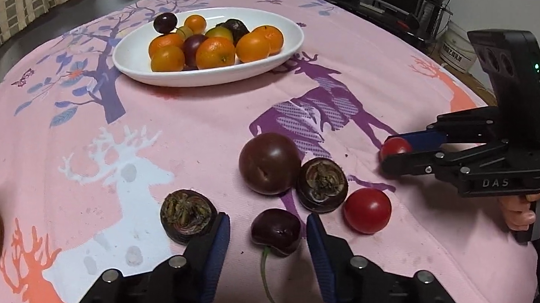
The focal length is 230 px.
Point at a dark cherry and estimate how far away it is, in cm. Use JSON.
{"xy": [276, 232], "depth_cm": 11.9}
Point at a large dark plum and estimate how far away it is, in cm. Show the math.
Location: (269, 163)
Opposite edges: (259, 194), (279, 133)
Size in the image = √((279 - 259)² + (194 - 133)²) = 64 px
True size ≈ 4.0 cm
Distance from the camera = focal length × true size / size in the image = 230 × 4.0 / 64 = 14.4 cm
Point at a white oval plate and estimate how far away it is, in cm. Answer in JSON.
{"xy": [132, 61], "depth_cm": 24.0}
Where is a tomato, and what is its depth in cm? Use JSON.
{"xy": [396, 145], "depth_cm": 16.9}
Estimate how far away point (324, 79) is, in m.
0.255
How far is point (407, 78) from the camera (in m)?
0.291
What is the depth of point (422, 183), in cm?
17.2
